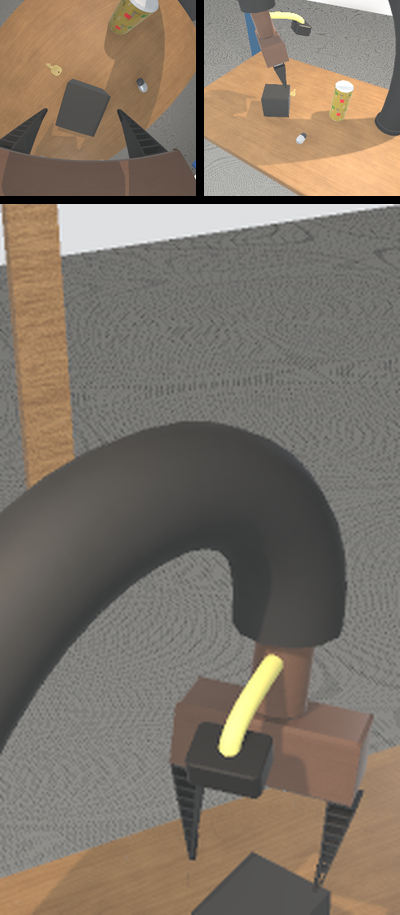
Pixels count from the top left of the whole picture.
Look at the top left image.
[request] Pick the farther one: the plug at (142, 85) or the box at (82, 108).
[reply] the plug
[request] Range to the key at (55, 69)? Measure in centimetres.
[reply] 24.1 centimetres
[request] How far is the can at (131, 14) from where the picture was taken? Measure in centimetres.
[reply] 13.8 centimetres
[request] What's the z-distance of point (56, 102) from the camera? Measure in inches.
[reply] 10.3 inches
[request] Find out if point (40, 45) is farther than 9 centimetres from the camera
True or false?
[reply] true
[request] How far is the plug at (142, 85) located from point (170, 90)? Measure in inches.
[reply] 4.6 inches
